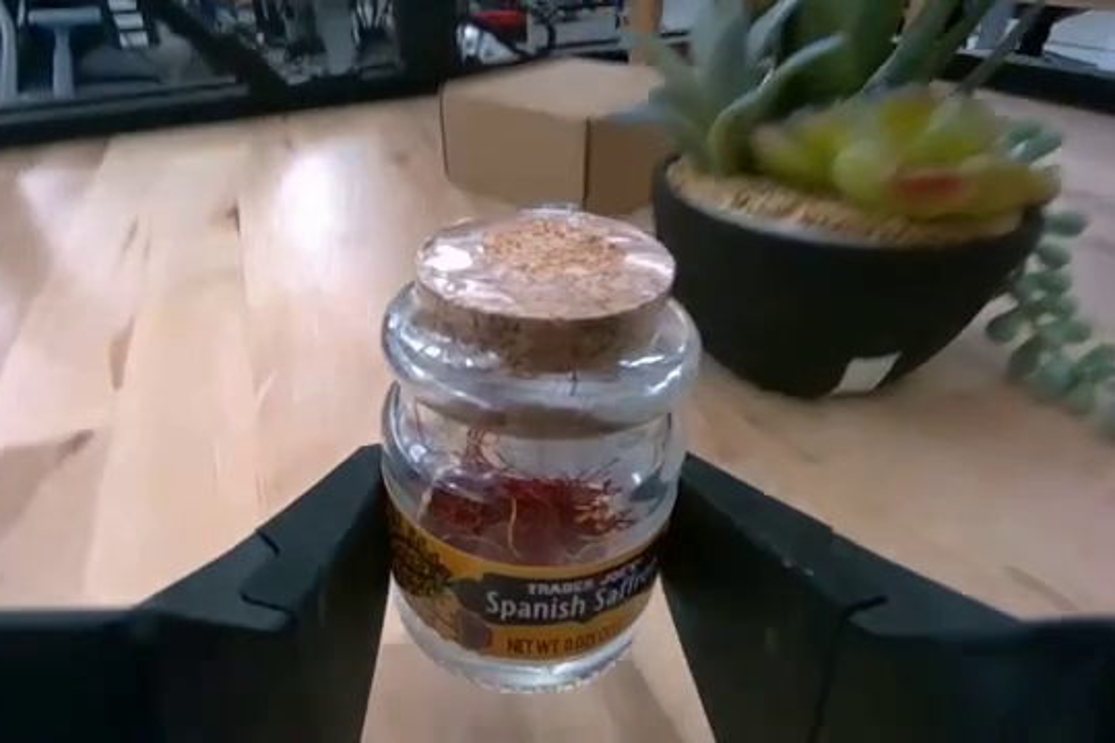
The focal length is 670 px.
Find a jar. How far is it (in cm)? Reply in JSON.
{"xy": [542, 343], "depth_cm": 6.8}
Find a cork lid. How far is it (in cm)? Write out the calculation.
Position in the image: (546, 281)
Opposite edges: (416, 291), (670, 291)
Apparent size = 670 - 416 = 254 px
Physical size ≈ 2.8 cm
Depth = focal length × physical size / apparent size = 670 × 2.8 / 254 = 7.4 cm
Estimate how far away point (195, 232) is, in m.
0.340
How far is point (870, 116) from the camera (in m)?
0.176
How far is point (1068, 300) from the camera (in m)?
0.204
